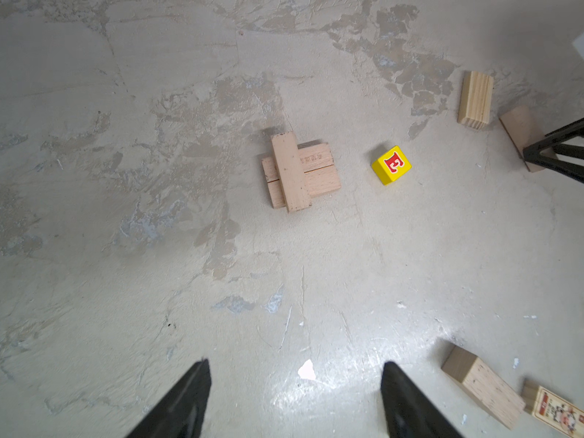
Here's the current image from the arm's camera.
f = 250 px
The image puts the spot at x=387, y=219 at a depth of 27.4 centimetres.
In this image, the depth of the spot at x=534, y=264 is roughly 28.0 centimetres.
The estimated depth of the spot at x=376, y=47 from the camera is 30.0 centimetres.
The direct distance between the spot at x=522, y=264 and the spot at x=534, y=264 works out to 1.5 centimetres.
